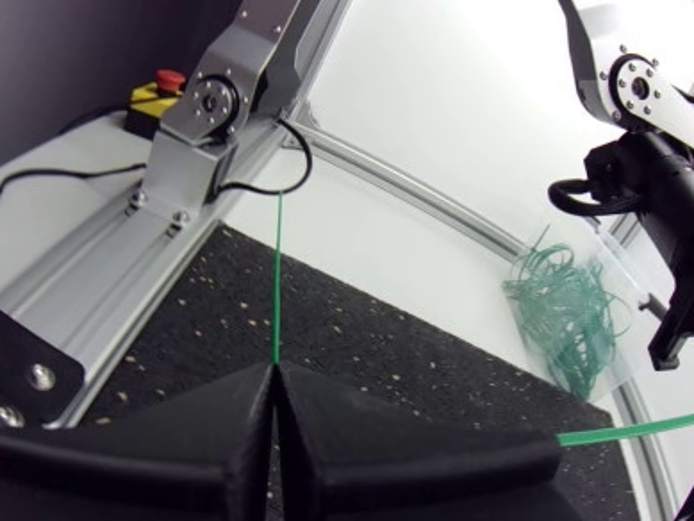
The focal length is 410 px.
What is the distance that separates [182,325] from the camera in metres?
0.259

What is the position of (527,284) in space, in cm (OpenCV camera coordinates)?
(27.3, 3.5, 56.8)

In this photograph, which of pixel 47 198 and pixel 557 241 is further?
pixel 557 241

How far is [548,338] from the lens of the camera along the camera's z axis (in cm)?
47.2

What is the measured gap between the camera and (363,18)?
0.598m

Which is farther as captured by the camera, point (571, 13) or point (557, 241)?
point (557, 241)

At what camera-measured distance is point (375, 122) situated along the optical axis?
0.692 metres

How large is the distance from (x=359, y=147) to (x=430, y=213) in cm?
17.5

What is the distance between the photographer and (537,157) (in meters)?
0.697

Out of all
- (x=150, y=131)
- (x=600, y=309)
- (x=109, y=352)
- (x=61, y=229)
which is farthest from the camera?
(x=150, y=131)

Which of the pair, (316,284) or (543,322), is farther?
(543,322)

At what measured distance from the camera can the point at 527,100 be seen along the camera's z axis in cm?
64.5

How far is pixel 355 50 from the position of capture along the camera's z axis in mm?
628

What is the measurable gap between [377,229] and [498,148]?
0.319 meters

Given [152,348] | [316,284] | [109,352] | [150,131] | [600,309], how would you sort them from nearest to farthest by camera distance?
1. [109,352]
2. [152,348]
3. [316,284]
4. [600,309]
5. [150,131]

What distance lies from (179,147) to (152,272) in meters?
0.104

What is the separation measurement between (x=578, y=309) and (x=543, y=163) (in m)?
0.372

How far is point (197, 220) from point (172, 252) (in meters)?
0.051

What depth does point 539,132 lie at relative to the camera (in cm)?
67.3

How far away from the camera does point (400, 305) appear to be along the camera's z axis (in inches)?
17.22

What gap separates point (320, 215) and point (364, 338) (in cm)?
21.8

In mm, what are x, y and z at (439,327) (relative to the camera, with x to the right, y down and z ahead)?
(105, 74, 442)

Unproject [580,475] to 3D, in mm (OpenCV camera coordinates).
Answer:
(263, 225, 340)
